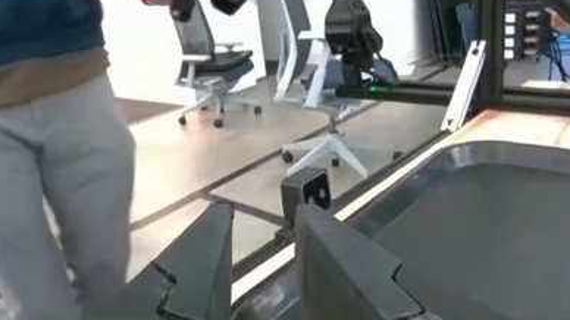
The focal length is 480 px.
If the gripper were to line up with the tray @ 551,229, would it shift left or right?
right

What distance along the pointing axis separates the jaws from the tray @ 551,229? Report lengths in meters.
0.264 m

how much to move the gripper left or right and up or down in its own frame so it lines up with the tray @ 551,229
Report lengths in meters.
0.269 m right; 0.153 m down

